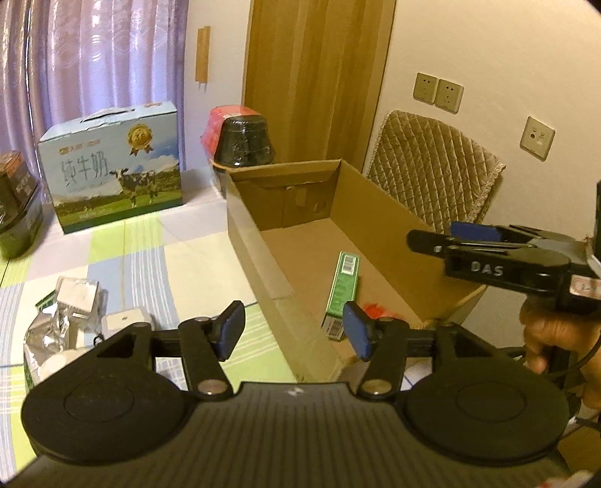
1. Which has the larger distance to the camera, the spot at pixel x=319, y=164 or the spot at pixel x=414, y=148?
spot at pixel x=414, y=148
2. I need to know if the spot at pixel x=237, y=54 is closer than 50 inches to the camera. Reply YES or NO.
YES
3. Which of the spot at pixel x=139, y=253 and the spot at pixel x=280, y=312 is the camera farther from?
spot at pixel x=139, y=253
